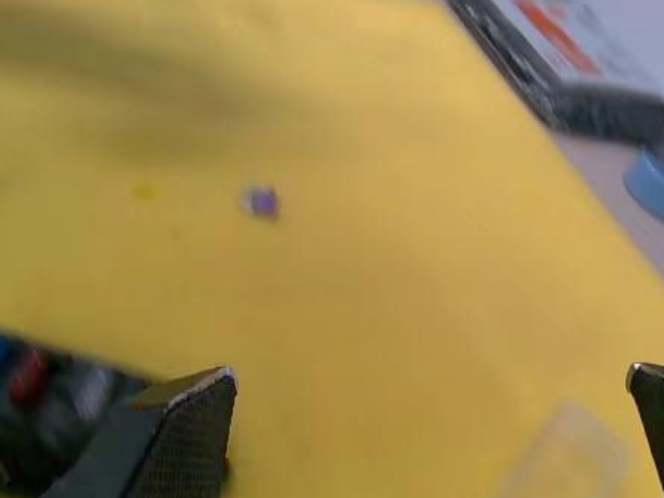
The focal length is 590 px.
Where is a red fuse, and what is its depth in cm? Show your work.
Location: (32, 372)
Edge pixels: (14, 370), (46, 386)
Span in the image = √((46 − 14)² + (386 − 370)²) = 36 px
True span ≈ 1.1 cm
Distance = focal length × true span / span in the image = 590 × 1.1 / 36 = 18.0 cm
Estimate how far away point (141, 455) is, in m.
0.066
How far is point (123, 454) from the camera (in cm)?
6.7
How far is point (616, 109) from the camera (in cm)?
54.4
